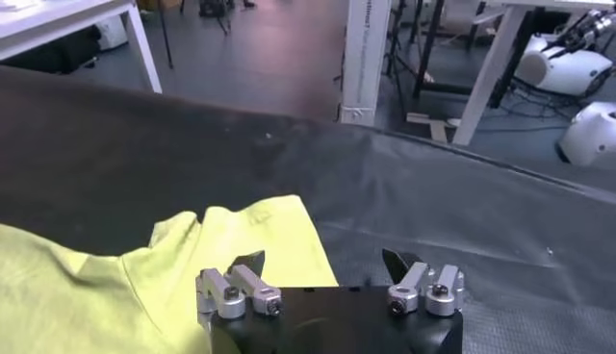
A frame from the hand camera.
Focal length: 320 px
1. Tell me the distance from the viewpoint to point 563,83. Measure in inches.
81.7
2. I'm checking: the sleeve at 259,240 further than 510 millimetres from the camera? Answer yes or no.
no
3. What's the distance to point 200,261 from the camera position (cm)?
26.0
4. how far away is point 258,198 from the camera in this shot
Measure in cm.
30.5
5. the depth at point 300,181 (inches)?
12.7
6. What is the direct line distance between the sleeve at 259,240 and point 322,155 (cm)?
13.0
